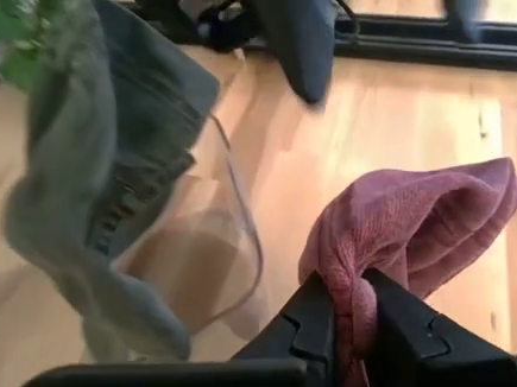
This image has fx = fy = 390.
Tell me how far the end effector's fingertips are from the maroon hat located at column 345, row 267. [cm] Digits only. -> 2.0
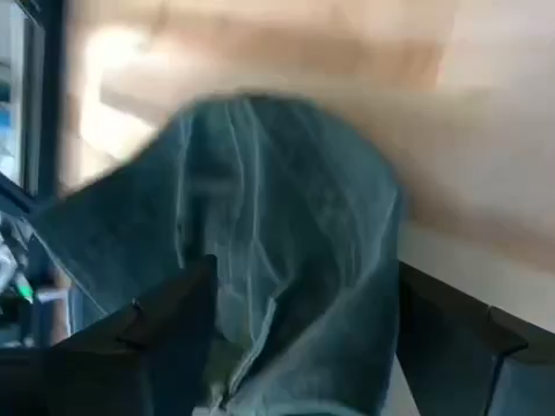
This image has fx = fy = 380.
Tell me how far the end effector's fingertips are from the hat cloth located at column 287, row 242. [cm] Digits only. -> 4.8
